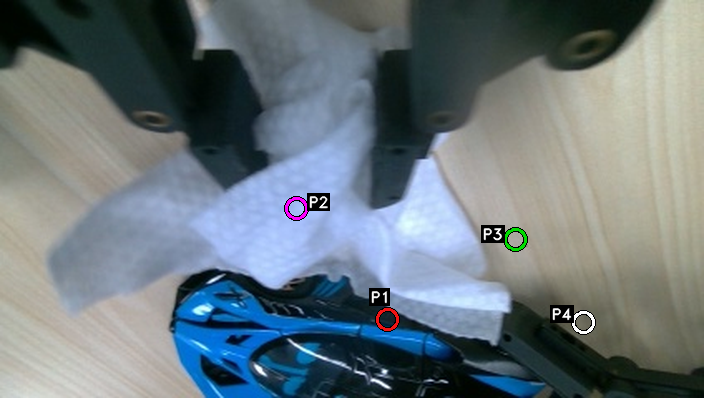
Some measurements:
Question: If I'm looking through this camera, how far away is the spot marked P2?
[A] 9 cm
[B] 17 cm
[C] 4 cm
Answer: A

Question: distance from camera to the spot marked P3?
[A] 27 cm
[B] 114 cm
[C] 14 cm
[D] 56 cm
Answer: C

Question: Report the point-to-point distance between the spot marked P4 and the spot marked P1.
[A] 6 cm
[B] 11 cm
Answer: B

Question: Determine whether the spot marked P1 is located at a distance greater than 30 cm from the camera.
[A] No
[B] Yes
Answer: A

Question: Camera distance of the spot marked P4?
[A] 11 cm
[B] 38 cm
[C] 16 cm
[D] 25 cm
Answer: C

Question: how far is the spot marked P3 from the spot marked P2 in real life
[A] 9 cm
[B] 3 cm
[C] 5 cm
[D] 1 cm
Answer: A

